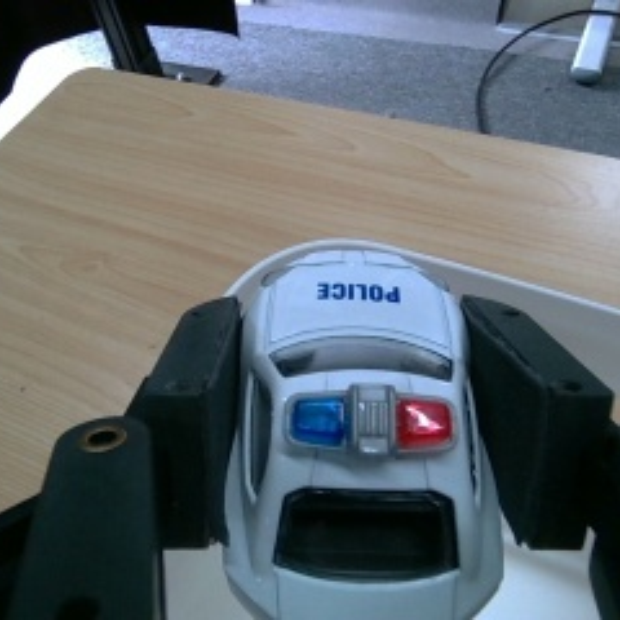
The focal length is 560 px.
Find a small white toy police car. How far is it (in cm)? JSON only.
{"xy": [365, 512], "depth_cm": 7.7}
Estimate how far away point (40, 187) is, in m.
0.43
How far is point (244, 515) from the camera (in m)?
0.08
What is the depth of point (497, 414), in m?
0.08
